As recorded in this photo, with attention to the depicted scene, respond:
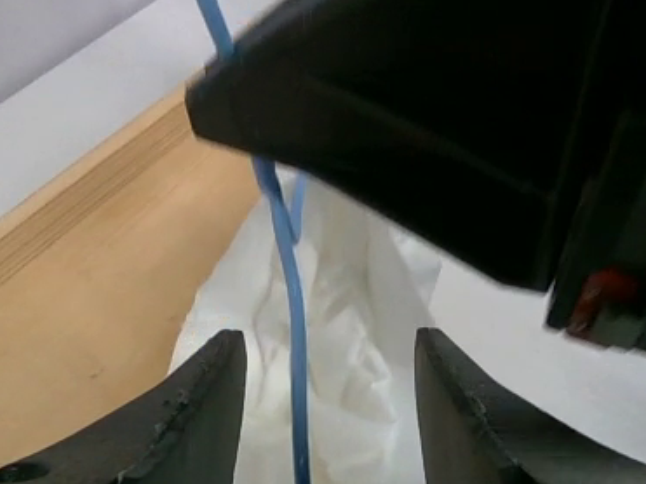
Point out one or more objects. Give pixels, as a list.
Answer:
- blue wire [298,368]

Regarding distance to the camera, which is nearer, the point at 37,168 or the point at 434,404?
the point at 434,404

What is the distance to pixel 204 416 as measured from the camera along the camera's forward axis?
0.343 ft

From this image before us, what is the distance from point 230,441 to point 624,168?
86 millimetres

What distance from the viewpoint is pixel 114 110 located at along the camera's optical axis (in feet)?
2.213

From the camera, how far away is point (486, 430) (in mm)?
89

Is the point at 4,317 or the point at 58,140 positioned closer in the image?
the point at 4,317

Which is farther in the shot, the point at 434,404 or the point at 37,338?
the point at 37,338

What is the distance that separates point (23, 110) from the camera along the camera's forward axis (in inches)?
26.45

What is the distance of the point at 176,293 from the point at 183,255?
0.123ft

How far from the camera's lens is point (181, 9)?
763mm

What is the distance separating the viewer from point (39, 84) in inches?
27.26

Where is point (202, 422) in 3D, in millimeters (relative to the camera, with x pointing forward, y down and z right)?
(103, 28, -19)

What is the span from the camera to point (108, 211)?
603 mm

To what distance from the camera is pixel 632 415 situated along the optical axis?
1.695 ft

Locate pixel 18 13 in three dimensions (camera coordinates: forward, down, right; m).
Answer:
(0.648, -0.217, -0.290)

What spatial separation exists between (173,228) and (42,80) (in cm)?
23.8

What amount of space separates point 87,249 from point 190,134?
0.150 m
